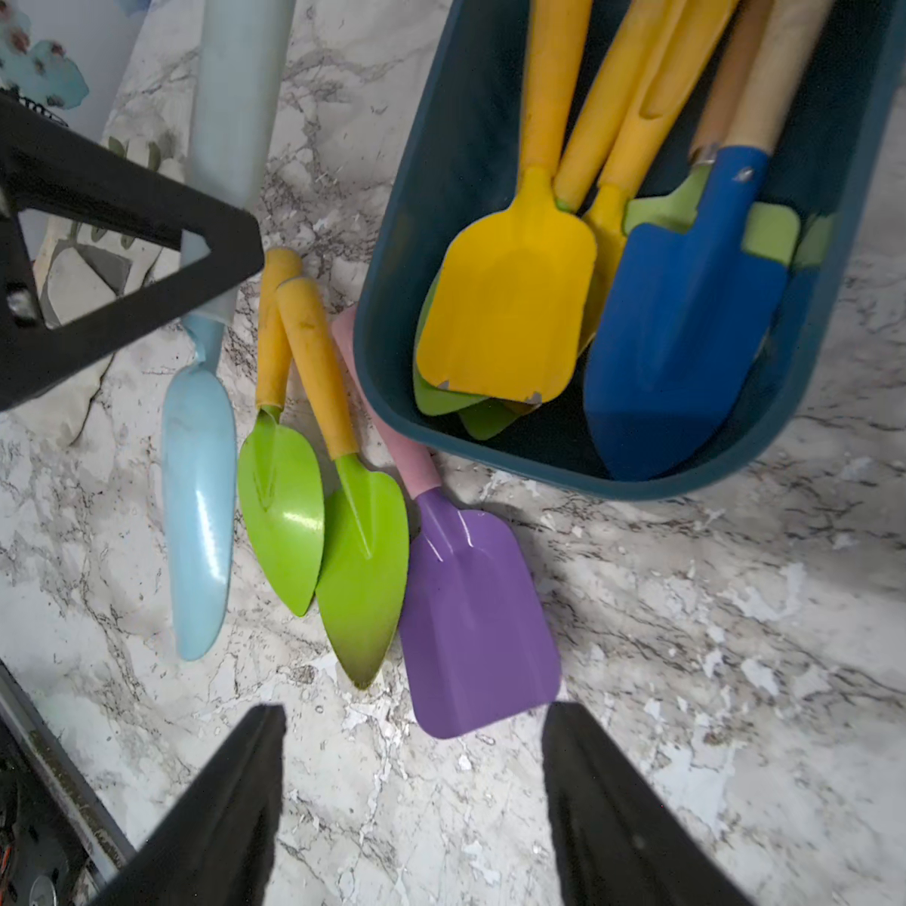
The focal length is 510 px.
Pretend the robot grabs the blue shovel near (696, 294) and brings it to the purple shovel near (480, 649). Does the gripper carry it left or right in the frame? left
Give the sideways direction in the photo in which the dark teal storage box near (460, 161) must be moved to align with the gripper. left
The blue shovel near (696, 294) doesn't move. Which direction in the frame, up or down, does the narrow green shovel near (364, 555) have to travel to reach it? up
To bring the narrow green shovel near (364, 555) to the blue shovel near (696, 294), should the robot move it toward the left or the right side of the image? right
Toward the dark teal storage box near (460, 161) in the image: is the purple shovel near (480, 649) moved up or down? up
